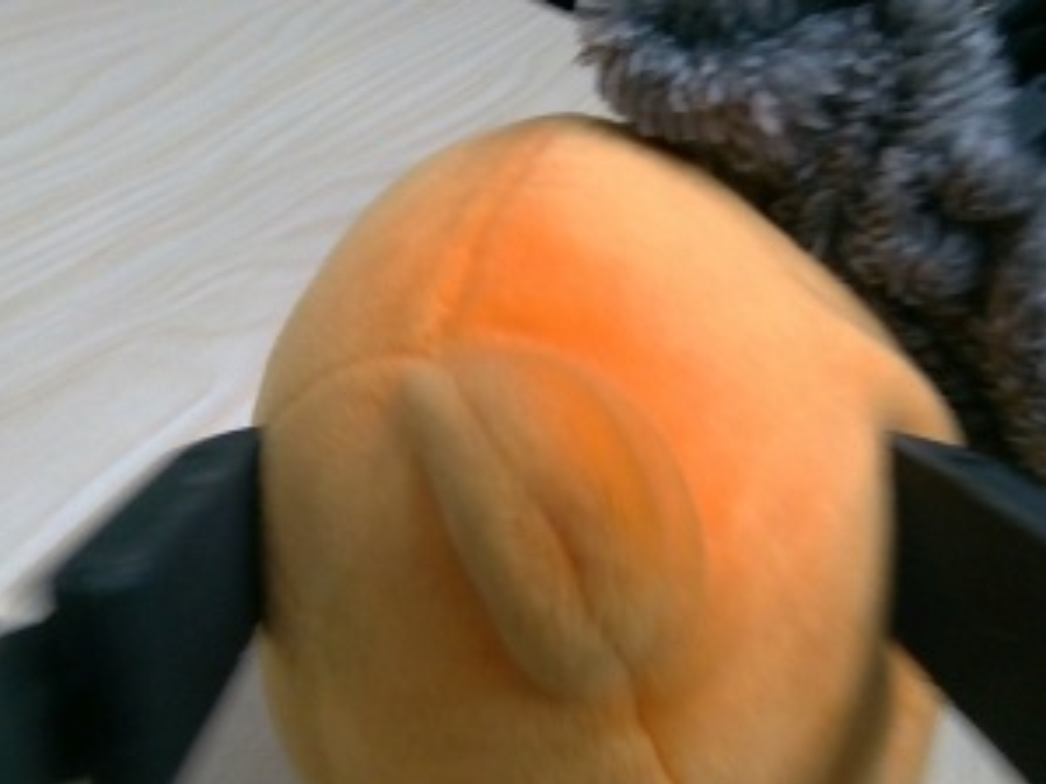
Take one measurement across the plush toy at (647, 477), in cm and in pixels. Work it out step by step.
Actual size ≈ 6.8 cm
Edge pixels: (260, 477), (886, 477)
Size in pixels = 886 - 260 = 626 px
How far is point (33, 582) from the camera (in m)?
0.151
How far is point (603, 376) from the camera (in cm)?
7.3
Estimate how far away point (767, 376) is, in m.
0.079
